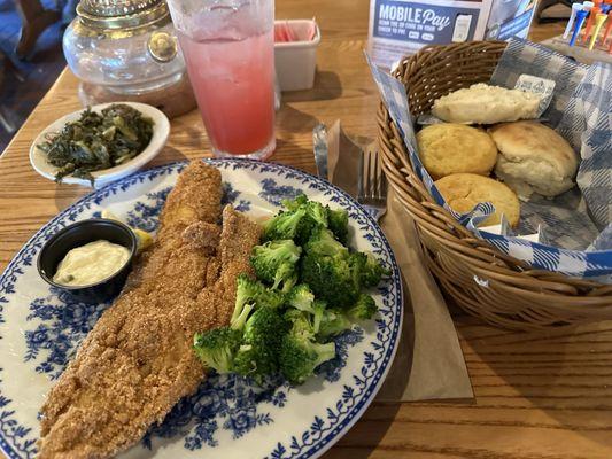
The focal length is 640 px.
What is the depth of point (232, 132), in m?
0.566
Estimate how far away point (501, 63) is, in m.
0.526
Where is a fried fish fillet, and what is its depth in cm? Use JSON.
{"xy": [152, 327], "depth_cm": 40.5}
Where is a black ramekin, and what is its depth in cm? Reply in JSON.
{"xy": [82, 239], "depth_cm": 47.3}
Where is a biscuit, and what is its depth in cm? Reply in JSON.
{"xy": [486, 104], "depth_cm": 49.5}
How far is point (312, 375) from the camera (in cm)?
39.6
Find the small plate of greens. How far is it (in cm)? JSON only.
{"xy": [100, 144], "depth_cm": 53.6}
